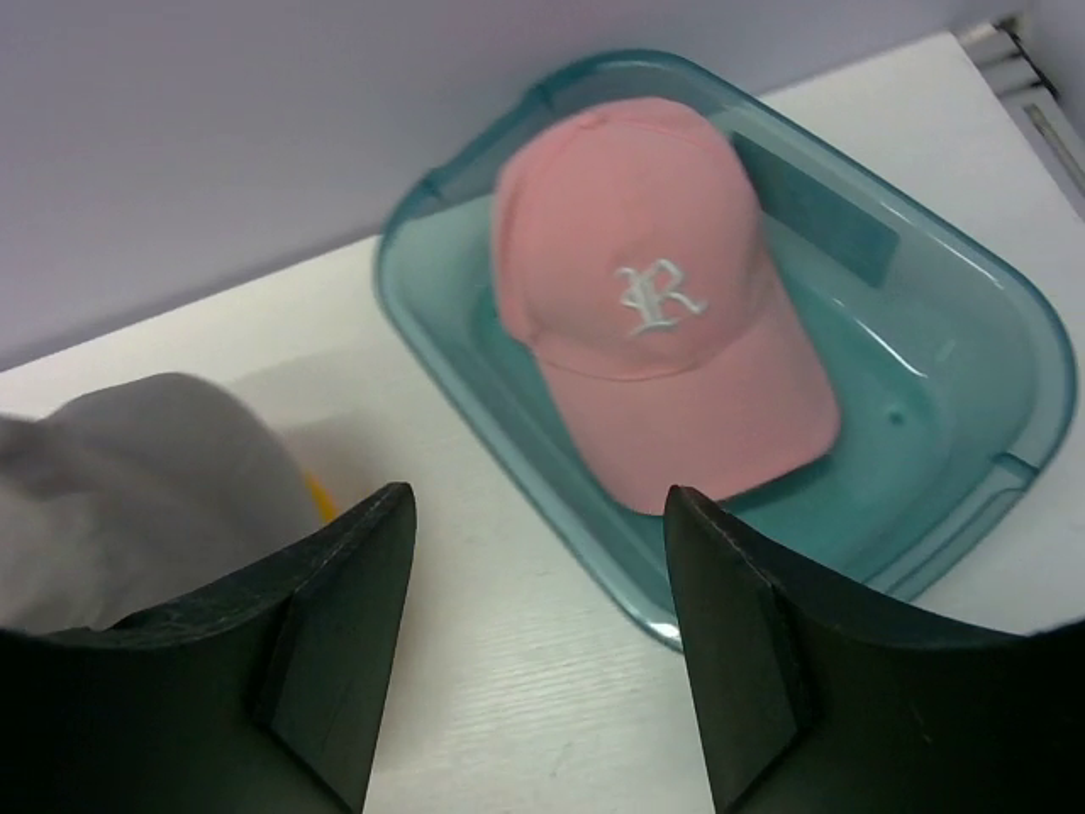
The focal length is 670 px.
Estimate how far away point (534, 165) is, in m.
0.38
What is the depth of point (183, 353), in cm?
55.0
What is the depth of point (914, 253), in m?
0.35
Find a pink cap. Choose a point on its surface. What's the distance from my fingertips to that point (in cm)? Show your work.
Where the fingertips would meet: at (525, 488), depth ≈ 14.9 cm
Pink cap: at (641, 292), depth ≈ 35.8 cm
Ahead = object depth - fingertip depth = 35.8 - 14.9 = 20.9 cm
Right of the fingertips ≈ 5.8 cm
Down from the fingertips ≈ -7.9 cm
Total distance = √(ahead² + right² + down²) = √(20.9² + 5.8² + (-7.9)²) = 23.1 cm
